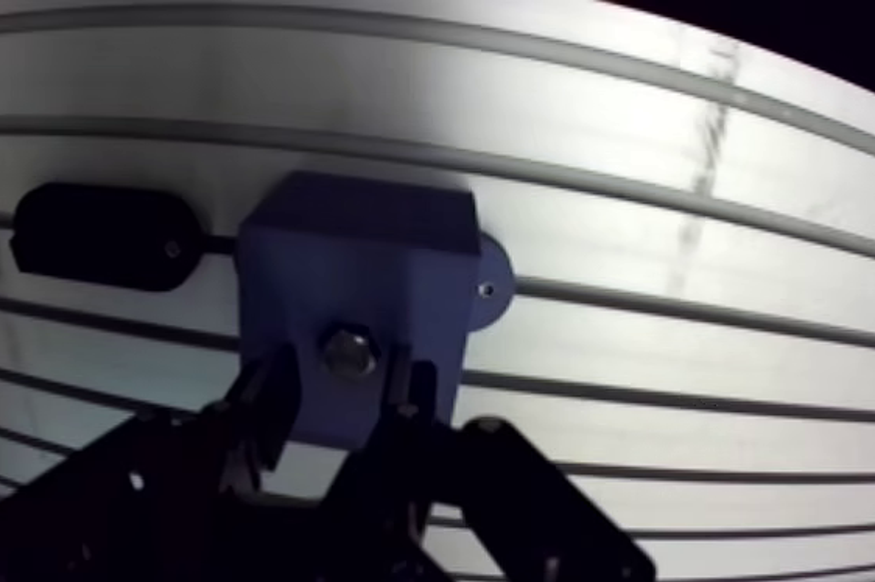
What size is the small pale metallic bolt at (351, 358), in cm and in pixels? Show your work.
Real size ≈ 1.8 cm
Opposite edges: (336, 327), (362, 378)
Size in pixels = √((362 − 336)² + (378 − 327)²) = 57 px
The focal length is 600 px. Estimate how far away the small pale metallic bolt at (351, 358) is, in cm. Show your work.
Depth = focal length × real size ÷ size in pixels = 600 × 1.8 ÷ 57 = 18.9 cm
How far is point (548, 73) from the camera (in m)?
0.216
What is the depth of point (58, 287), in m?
0.257
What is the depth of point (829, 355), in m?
0.273
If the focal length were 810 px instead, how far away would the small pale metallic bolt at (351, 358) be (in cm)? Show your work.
Depth = focal length × real size ÷ size in pixels = 810 × 1.8 ÷ 57 = 25.6 cm
